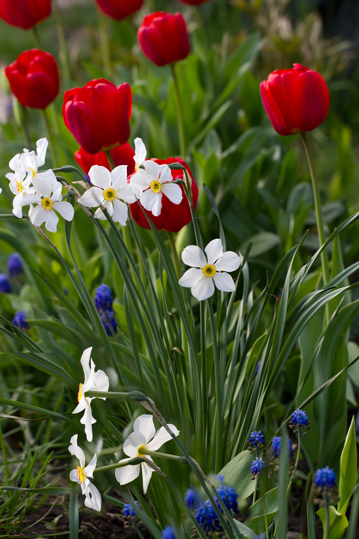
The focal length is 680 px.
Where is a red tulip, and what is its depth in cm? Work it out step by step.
Position in the image: (98, 114)
Opposite edges: (94, 153), (103, 78)
Apparent span = sqrt((103 - 94)^2 + (153 - 78)^2) = 76 px
Physical span ≈ 6.7 cm
Distance from the camera = focal length * physical span / apparent span = 680 * 6.7 / 76 = 59.9 cm
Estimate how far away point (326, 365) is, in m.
0.652
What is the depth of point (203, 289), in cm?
50.1
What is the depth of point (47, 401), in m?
0.802
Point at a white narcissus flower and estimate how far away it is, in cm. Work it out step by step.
Position in the image: (89, 385)
Opposite edges: (87, 439), (91, 346)
Apparent span = sqrt((91 - 87)^2 + (439 - 346)^2) = 93 px
Physical span ≈ 6.4 cm
Distance from the camera = focal length * physical span / apparent span = 680 * 6.4 / 93 = 46.8 cm
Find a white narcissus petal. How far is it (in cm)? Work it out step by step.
Position in the image: (161, 438)
Opposite edges: (146, 448), (175, 427)
Apparent span = sqrt((175 - 146)^2 + (448 - 427)^2) = 36 px
Physical span ≈ 2.6 cm
Distance from the camera = focal length * physical span / apparent span = 680 * 2.6 / 36 = 49.1 cm
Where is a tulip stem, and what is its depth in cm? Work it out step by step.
Position in the image: (178, 114)
Opposite edges: (172, 63), (184, 158)
Apparent span = sqrt((184 - 172)^2 + (158 - 63)^2) = 96 px
Physical span ≈ 13.2 cm
Distance from the camera = focal length * physical span / apparent span = 680 * 13.2 / 96 = 93.5 cm
